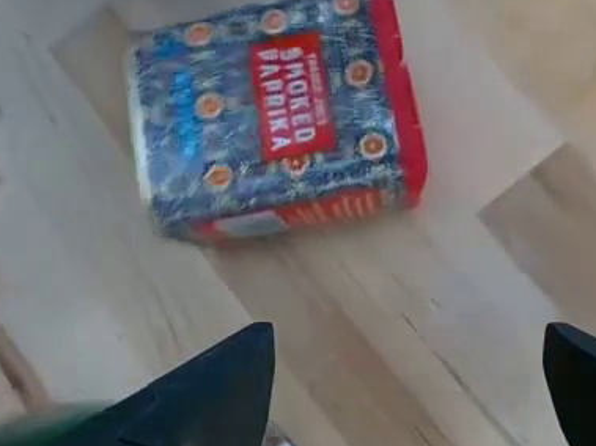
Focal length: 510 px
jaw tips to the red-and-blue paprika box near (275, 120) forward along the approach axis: 5.4 centimetres
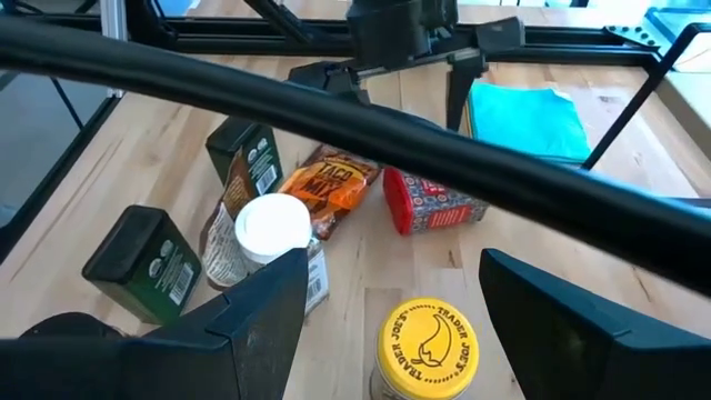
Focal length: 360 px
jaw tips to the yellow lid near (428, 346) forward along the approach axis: 4.1 centimetres
